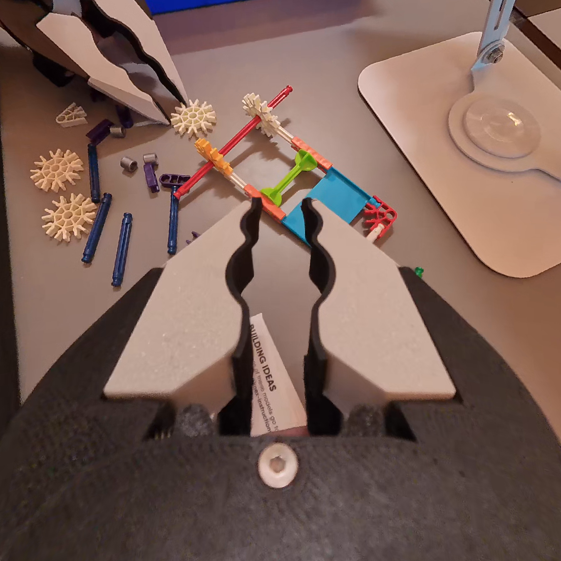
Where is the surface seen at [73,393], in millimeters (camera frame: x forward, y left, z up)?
(66, 38, -20)

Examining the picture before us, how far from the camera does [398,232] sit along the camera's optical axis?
248 mm

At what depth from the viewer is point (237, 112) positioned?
27.9 cm

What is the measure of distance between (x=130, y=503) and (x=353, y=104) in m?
0.311

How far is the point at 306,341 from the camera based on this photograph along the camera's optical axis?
227 mm

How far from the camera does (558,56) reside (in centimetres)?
29.8

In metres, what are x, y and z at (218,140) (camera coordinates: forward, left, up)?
(0.271, 0.052, 0.121)

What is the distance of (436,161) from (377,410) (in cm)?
25.6

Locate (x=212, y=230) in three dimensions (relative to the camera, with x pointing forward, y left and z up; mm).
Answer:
(108, 22, 17)

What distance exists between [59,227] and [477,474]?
0.277 m

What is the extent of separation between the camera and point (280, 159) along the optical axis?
0.266m

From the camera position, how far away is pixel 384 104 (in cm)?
27.8

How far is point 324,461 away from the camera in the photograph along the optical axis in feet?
0.178

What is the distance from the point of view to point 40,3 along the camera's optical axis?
20.3cm

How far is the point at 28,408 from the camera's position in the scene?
2.54 inches

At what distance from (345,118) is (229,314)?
257 millimetres

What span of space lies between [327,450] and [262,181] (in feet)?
0.760

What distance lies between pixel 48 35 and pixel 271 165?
0.175m
